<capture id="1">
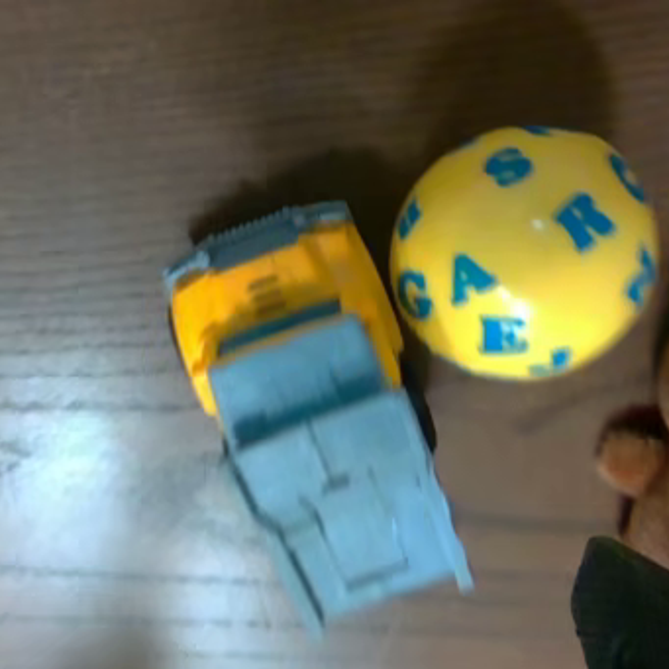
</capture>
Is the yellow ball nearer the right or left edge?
Right.
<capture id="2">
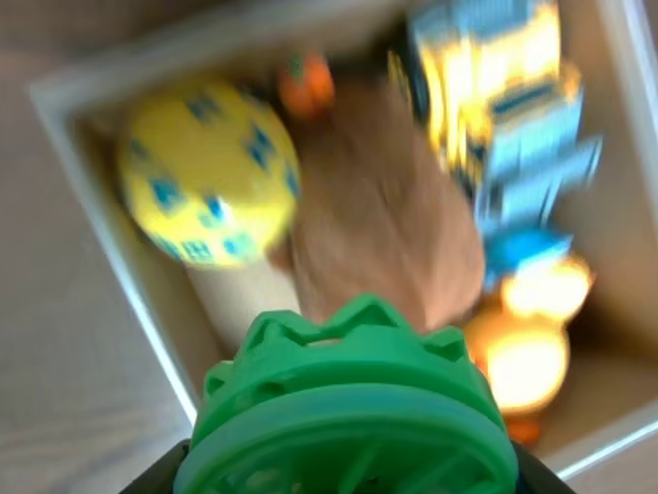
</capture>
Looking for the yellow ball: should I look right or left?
Left.
